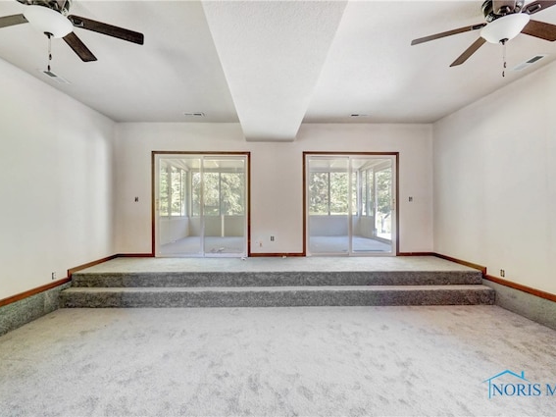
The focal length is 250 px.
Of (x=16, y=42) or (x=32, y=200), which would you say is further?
(x=32, y=200)

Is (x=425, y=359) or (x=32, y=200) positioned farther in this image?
(x=32, y=200)

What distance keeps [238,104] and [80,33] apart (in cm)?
162

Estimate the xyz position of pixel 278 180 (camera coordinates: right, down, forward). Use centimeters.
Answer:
(0, -59, 520)

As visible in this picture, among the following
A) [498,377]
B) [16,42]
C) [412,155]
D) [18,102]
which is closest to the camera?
[498,377]

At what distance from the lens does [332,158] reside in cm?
531

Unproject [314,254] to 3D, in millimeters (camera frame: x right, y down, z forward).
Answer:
(752, 951, 5205)

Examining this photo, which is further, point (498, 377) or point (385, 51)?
point (385, 51)

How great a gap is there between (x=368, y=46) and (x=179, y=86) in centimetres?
243

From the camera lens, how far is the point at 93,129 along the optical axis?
439 centimetres

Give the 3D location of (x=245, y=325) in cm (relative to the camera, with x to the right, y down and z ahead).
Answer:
(-39, 141, 304)

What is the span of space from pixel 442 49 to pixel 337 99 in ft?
4.89

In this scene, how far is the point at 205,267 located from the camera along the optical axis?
4.22 m

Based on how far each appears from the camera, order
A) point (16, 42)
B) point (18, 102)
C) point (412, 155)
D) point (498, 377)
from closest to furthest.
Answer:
1. point (498, 377)
2. point (16, 42)
3. point (18, 102)
4. point (412, 155)

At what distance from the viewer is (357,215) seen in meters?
8.95

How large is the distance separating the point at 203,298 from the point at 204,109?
307cm

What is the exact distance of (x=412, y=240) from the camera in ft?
17.1

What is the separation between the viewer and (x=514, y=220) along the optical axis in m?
3.39

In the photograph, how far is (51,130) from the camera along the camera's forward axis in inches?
138

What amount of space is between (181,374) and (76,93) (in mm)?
4084

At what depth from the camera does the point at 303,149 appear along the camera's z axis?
205 inches

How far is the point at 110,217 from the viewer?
4871 millimetres

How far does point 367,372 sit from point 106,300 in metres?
3.49
